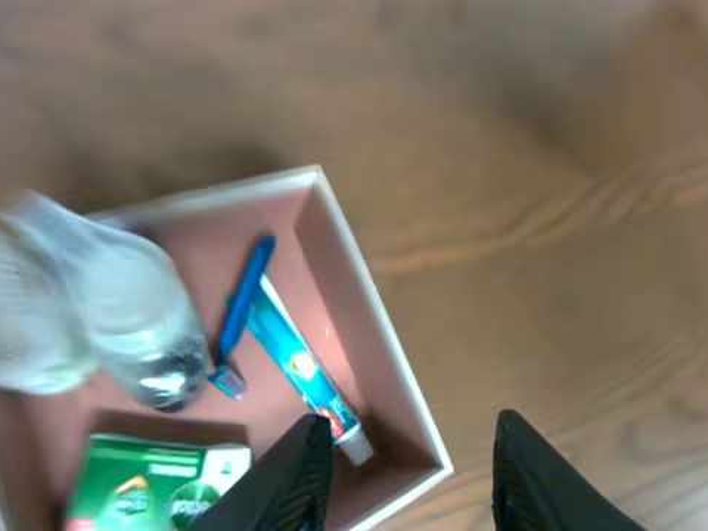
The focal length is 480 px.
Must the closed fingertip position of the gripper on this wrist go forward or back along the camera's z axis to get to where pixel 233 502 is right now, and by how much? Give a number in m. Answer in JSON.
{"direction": "back", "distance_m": 0.033}

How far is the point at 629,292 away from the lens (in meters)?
0.453

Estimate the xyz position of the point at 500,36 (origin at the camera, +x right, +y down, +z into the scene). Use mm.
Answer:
(163, -254, 515)

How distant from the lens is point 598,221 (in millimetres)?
471

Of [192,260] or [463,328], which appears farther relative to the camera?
[463,328]

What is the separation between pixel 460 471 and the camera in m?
0.350

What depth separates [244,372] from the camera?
0.331 meters

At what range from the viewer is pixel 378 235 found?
393 mm

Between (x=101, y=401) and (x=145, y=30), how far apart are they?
0.281 metres

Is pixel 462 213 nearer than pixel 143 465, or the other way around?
pixel 143 465

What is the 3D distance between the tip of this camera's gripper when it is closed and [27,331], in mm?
150

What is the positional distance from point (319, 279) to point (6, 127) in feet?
0.751

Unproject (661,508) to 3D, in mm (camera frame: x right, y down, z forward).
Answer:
(267, 211, 387)

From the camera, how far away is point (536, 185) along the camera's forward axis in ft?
1.515

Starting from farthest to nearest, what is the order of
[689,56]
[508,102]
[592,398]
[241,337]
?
1. [689,56]
2. [508,102]
3. [592,398]
4. [241,337]

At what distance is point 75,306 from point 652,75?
2.230ft

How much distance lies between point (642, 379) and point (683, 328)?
3.49 inches

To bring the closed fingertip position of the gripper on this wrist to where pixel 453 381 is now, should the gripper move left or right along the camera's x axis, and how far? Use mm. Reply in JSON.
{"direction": "right", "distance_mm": 70}

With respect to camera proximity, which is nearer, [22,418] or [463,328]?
[22,418]

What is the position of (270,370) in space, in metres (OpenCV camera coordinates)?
(-0.056, 0.072, 0.335)

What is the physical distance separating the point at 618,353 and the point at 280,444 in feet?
1.436

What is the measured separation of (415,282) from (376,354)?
0.109 metres

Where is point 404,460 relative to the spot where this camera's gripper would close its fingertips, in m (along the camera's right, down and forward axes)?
(0.025, 0.093, 0.213)

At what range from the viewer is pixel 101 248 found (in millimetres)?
184

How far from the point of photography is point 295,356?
325mm

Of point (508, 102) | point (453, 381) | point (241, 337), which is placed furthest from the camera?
point (508, 102)

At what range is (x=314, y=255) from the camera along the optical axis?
0.342 metres
